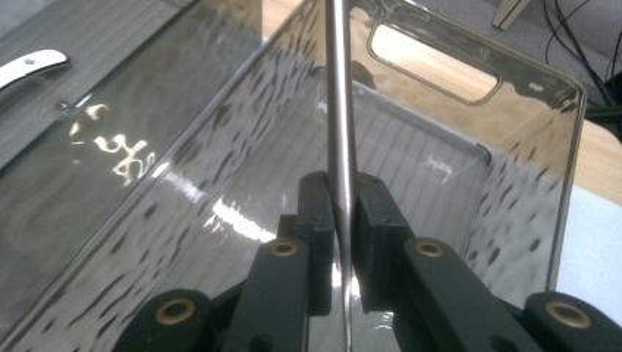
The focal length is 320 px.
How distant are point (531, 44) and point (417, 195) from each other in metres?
1.543

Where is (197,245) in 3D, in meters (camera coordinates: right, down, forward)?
(-0.064, 0.039, 0.180)

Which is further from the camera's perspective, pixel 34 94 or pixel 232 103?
pixel 34 94

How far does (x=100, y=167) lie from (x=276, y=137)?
0.339 feet

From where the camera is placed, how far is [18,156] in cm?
11.3

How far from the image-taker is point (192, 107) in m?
0.201

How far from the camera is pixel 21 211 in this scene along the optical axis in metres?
0.123

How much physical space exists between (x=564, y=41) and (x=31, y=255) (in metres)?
1.832

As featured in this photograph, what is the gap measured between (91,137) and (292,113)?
0.403ft

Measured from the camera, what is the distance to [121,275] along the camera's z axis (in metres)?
0.128

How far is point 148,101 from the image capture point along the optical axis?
0.528 ft

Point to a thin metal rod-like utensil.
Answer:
(338, 88)

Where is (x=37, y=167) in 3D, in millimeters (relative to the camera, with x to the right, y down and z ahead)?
(-104, -3, 121)

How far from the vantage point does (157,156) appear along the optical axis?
0.191 m

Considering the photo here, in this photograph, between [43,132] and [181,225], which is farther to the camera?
[181,225]

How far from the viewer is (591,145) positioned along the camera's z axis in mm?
271

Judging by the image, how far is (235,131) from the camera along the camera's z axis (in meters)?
0.164

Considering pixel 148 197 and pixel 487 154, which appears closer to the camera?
pixel 148 197
